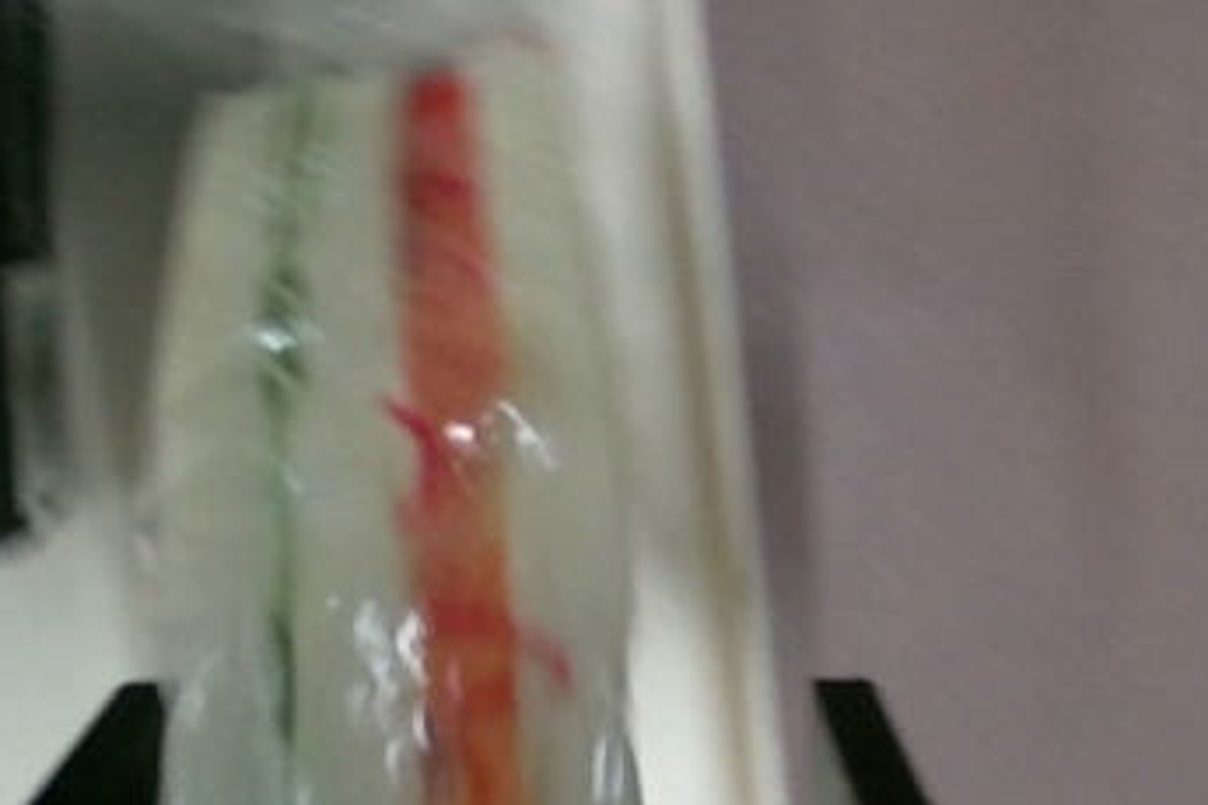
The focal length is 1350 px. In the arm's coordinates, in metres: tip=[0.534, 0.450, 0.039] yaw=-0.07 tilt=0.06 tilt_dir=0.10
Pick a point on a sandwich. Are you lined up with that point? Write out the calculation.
Sandwich: pixel (397, 568)
Going straight down, the gripper lands at: (508, 716)
Gap right in the image ~ -0.009 m
Gap up in the image ~ 0.027 m
Image right, in the arm's axes = (cos(yaw), sin(yaw)) = (cos(-0.07), sin(-0.07)) = (0.998, -0.070)
Image up, in the arm's axes = (-sin(yaw), cos(yaw)) = (0.070, 0.998)
Move = gap right * image right + gap up * image up = -0.009 * (0.998, -0.070) + 0.027 * (0.070, 0.998) = (-0.007, 0.028) m
New position = tip + move = (0.534, 0.450) + (-0.007, 0.028) = (0.527, 0.478) m
Length of the move = sqrt((-0.007)**2 + 0.028**2) = 0.029 m
Lined up (within 0.02 m)? 0.029 >= 0.02, so no
